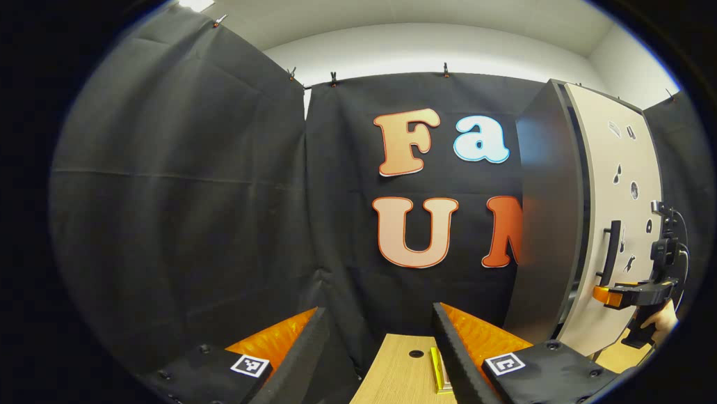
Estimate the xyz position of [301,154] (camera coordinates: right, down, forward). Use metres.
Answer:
(-0.245, -0.227, 0.910)

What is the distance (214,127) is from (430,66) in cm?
103.6

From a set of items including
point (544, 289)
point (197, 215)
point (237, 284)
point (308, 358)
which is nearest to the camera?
point (308, 358)

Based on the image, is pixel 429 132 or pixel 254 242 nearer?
pixel 254 242

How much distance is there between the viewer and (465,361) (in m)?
0.065

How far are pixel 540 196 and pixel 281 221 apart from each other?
2.724ft

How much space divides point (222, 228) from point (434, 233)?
0.728m

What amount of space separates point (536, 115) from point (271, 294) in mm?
1016

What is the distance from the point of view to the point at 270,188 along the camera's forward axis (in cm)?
73.6

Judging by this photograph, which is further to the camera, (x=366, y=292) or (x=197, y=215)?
(x=366, y=292)

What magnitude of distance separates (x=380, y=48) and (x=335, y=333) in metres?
1.812

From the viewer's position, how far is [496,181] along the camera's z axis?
0.730m

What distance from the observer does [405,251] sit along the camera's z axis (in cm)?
84.5

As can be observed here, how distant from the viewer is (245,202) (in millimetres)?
633

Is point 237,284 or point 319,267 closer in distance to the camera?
point 237,284

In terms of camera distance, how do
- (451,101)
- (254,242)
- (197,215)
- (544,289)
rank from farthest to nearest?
(451,101) → (254,242) → (197,215) → (544,289)

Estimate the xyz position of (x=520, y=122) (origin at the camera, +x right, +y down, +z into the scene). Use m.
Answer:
(0.517, -0.304, 0.538)

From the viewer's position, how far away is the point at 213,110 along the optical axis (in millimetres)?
514

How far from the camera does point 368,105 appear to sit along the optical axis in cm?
92.4

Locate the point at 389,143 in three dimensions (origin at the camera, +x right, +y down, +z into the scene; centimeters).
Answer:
(12.5, -27.5, 87.7)

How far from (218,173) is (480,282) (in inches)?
39.26

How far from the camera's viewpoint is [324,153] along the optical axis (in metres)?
0.929

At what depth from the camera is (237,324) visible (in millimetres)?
492
